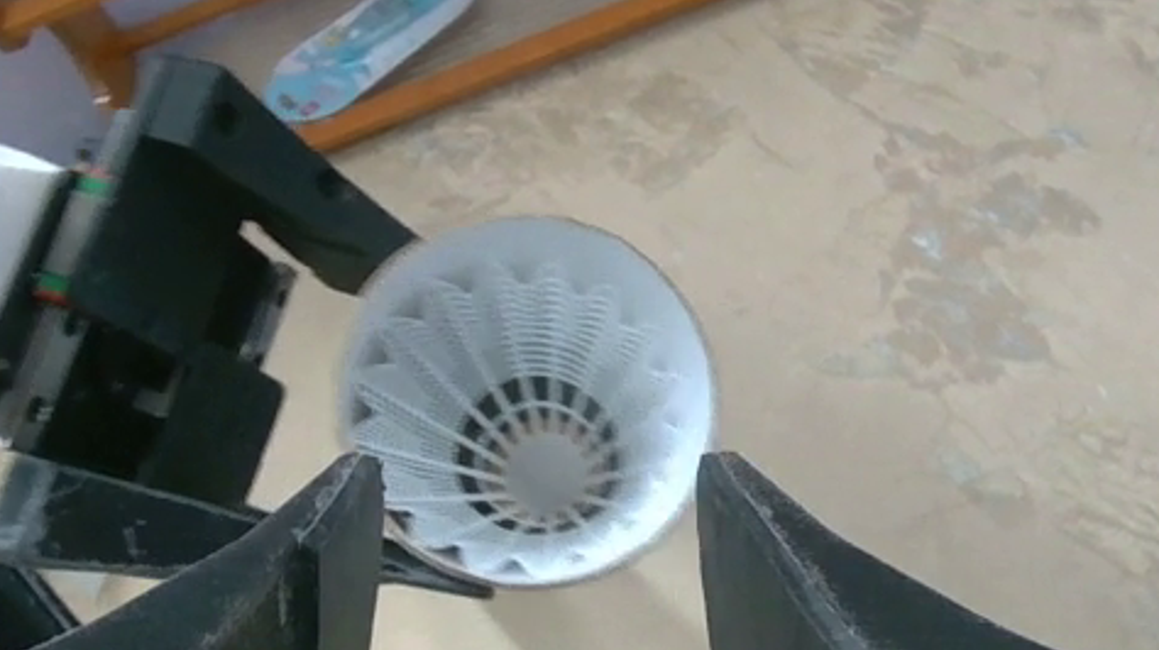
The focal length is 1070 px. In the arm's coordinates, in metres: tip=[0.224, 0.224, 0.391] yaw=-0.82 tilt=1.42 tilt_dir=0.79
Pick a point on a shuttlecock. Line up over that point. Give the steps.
Shuttlecock: at (526, 367)
Spot straight below the gripper: (594, 556)
Gap right in the image ≈ -0.009 m
Gap up in the image ≈ 0.032 m
Image right, in the arm's axes = (cos(yaw), sin(yaw)) = (cos(-0.82), sin(-0.82)) = (0.682, -0.731)
Image up, in the arm's axes = (-sin(yaw), cos(yaw)) = (0.731, 0.682)
Move = gap right * image right + gap up * image up = -0.009 * (0.682, -0.731) + 0.032 * (0.731, 0.682) = (0.017, 0.028) m
Target = tip + move = (0.224, 0.224) + (0.017, 0.028) = (0.241, 0.252) m
Distance to move = sqrt(0.017^2 + 0.028^2) = 0.033 m
Lined up already (within 0.02 m)? 0.033 >= 0.02, so no
